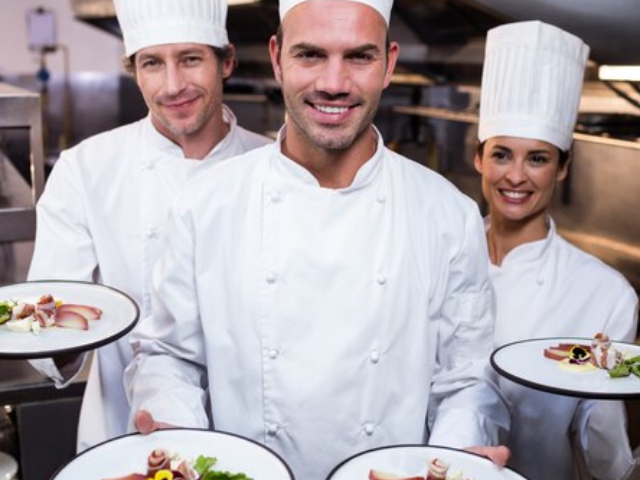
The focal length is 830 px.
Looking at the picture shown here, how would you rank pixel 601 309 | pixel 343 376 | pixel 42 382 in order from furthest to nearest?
1. pixel 42 382
2. pixel 601 309
3. pixel 343 376

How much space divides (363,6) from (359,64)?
115 millimetres

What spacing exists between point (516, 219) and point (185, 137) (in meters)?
0.81

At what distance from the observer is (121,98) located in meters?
9.68

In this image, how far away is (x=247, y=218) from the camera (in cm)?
156

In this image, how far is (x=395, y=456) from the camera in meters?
1.26

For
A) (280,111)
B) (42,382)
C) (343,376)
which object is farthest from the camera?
(280,111)

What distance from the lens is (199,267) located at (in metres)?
1.57

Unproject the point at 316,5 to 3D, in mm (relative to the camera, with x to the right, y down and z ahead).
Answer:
(-6, -410, 1460)

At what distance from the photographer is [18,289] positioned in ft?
5.81

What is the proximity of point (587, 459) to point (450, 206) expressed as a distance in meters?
0.62

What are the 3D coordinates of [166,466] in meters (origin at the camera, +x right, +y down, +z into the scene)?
(-0.22, 0.33, 1.20)

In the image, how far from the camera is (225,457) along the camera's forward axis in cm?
125

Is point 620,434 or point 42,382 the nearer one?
point 620,434

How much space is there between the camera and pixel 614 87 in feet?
10.1

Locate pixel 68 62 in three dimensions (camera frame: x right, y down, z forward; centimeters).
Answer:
(-312, -220, 1048)

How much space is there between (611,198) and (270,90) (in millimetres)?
3498

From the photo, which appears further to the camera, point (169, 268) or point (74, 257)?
point (74, 257)

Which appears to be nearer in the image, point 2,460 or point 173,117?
point 173,117

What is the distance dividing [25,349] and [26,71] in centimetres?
998

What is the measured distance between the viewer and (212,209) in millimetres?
1569

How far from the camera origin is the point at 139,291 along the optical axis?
1989mm

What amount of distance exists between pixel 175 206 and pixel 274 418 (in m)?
0.45
